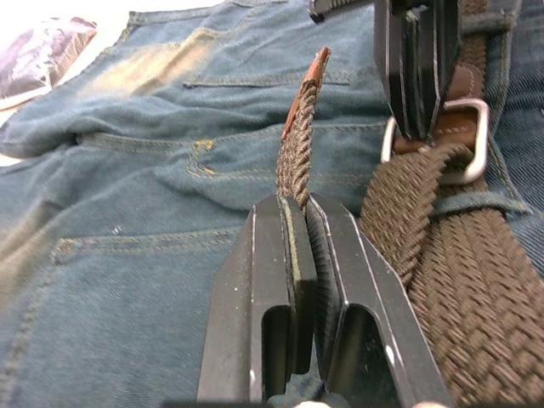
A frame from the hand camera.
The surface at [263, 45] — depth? Approx. 319 mm.
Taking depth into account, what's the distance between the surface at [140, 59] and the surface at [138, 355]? Approx. 360 mm.
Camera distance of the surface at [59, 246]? Approx. 232 mm.
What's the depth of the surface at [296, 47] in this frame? Approx. 296 mm.
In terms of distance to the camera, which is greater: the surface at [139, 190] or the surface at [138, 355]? The surface at [139, 190].
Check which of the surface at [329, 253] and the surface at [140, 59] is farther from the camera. The surface at [140, 59].
